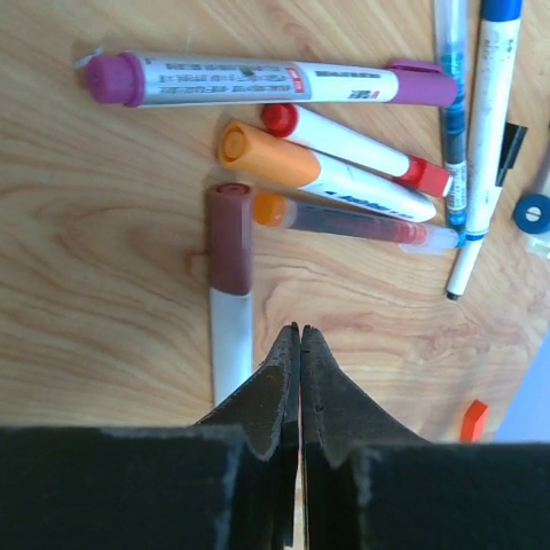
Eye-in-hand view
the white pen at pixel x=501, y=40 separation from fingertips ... 149 millimeters
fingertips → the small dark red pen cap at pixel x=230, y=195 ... 47 millimeters
